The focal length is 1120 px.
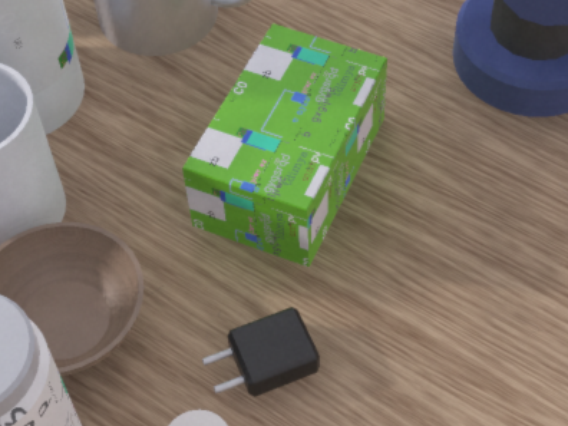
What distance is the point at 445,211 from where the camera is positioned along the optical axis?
27.74 inches

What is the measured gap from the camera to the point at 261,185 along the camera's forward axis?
645 millimetres

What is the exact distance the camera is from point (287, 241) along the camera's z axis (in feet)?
2.199

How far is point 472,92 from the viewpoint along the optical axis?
2.476ft
